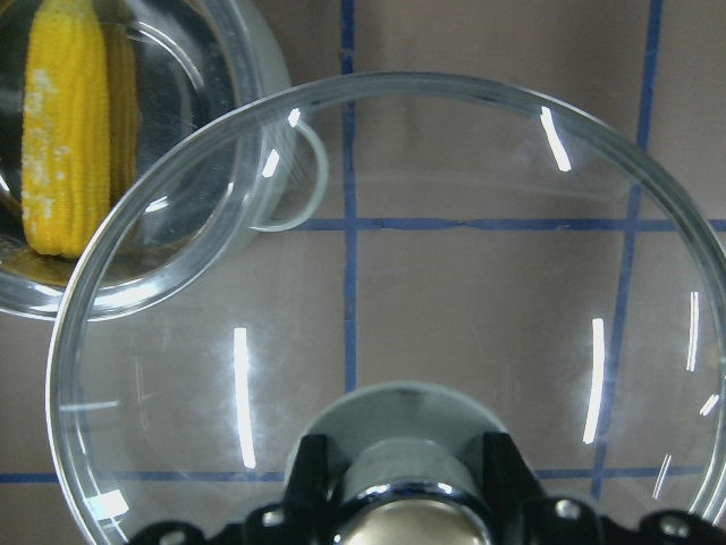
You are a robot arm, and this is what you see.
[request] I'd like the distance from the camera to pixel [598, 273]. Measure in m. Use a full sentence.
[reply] From where the picture was taken, pixel [598, 273] is about 0.453 m away.
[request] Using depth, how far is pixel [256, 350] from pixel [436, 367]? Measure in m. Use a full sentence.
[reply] A string stretched from pixel [256, 350] to pixel [436, 367] would measure 0.159 m.
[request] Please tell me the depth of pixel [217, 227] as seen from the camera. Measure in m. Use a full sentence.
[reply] From where the picture was taken, pixel [217, 227] is about 0.293 m away.
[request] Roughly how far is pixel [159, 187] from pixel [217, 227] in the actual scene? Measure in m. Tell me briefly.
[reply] The Euclidean distance from pixel [159, 187] to pixel [217, 227] measures 0.108 m.
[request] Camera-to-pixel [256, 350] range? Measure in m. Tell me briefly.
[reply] The camera depth at pixel [256, 350] is 0.454 m.
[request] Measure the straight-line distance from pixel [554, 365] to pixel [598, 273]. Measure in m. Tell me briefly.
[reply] As the crow flies, pixel [554, 365] to pixel [598, 273] is 0.091 m.
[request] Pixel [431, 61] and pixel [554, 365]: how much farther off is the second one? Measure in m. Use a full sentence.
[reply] The additional distance from the camera to pixel [554, 365], beyond pixel [431, 61], is 0.067 m.
